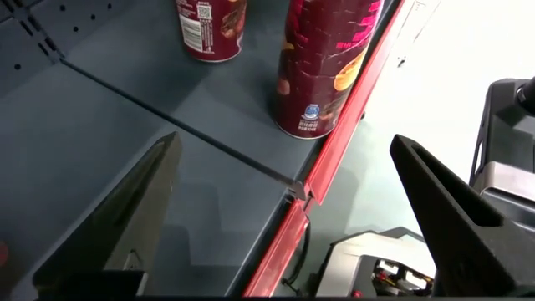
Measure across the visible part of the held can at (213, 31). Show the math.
Physical size ≈ 5.9 cm
Edges: (181, 31), (242, 31)
Size in the image = 242 − 181 = 61 px
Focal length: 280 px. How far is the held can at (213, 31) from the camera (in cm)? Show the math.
Depth = focal length × physical size / size in the image = 280 × 5.9 / 61 = 27.1 cm
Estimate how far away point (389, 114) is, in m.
1.47
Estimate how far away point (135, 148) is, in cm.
25.6
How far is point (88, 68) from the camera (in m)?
0.30
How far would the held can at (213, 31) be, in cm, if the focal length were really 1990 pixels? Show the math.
Depth = focal length × physical size / size in the image = 1990 × 5.9 / 61 = 192.5 cm
